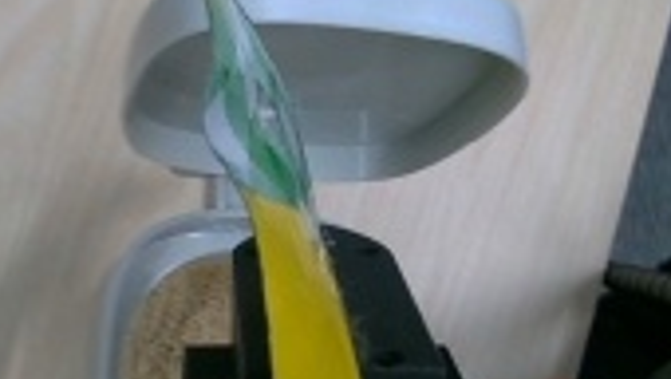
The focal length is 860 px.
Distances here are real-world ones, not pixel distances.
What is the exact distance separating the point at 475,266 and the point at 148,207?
0.129 metres

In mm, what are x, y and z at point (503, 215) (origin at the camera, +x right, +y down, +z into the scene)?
(65, 11, 350)

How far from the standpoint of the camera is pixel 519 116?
1.188 feet

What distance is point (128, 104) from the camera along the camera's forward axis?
6.76 inches

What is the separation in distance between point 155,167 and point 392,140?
0.124 metres

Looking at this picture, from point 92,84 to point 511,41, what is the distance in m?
0.190

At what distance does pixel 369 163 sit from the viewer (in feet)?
0.697

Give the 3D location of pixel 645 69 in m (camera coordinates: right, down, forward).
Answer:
(0.130, -0.051, 0.389)

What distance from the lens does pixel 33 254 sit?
0.930 feet

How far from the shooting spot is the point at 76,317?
0.932 ft

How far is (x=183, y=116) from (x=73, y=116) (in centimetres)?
13.1

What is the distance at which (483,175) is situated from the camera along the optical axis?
0.351 metres

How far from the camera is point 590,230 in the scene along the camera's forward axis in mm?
362

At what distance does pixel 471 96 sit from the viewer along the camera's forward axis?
0.185 metres
